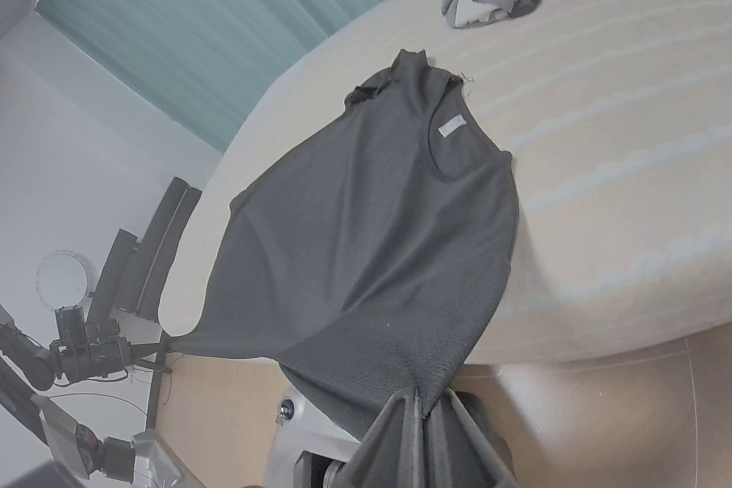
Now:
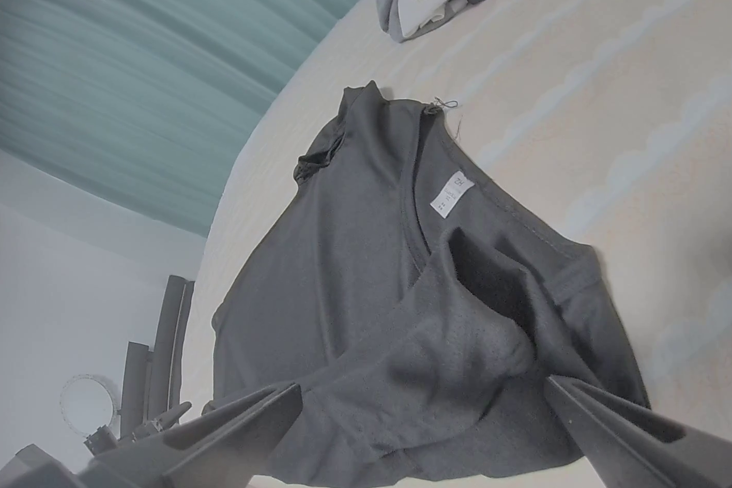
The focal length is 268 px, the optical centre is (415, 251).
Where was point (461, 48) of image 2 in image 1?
[490, 46]
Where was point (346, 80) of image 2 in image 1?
[403, 42]
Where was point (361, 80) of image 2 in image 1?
[415, 47]
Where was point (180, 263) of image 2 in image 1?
[187, 168]
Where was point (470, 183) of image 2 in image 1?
[464, 122]
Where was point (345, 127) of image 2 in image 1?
[394, 76]
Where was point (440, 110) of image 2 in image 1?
[462, 80]
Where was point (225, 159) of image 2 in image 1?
[260, 81]
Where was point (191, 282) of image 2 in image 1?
[193, 187]
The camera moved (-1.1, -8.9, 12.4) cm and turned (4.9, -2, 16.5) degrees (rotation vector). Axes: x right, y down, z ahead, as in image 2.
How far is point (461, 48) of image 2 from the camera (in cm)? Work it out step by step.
In image 1: (490, 46)
Lens distortion: too large to triangulate
Depth by eye ≈ 23.6 cm
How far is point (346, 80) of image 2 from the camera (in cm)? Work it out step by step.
In image 1: (403, 42)
Lens distortion: too large to triangulate
Depth by eye ≈ 44.5 cm
